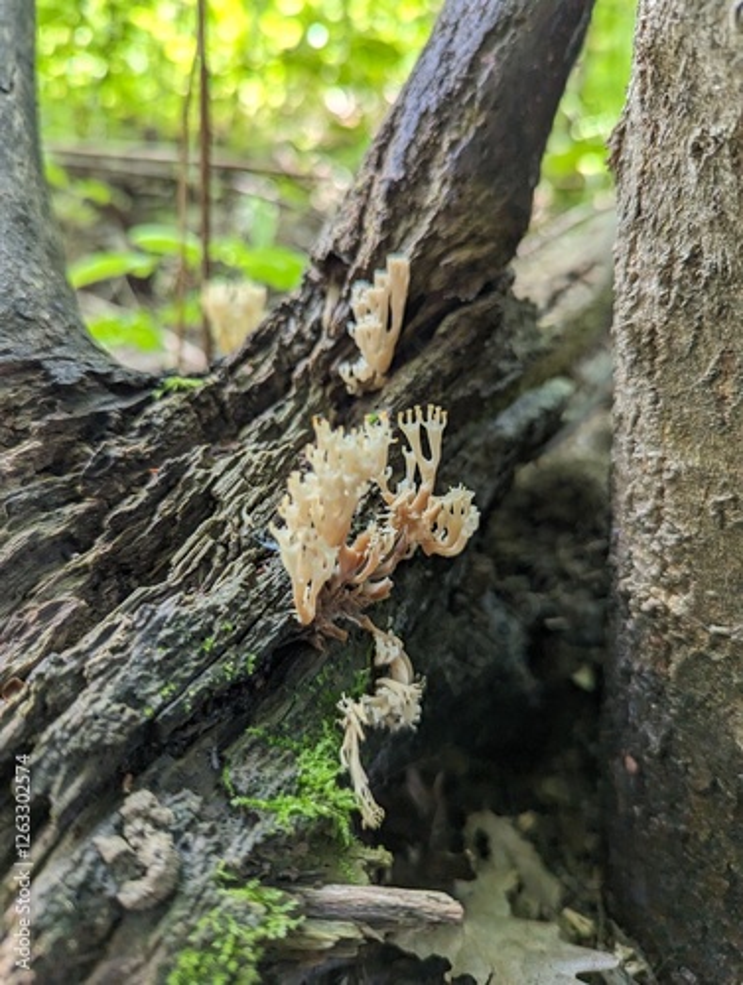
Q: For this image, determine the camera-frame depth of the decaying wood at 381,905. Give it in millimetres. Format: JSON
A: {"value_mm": 399}
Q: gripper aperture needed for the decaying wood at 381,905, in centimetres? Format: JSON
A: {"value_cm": 1.3}
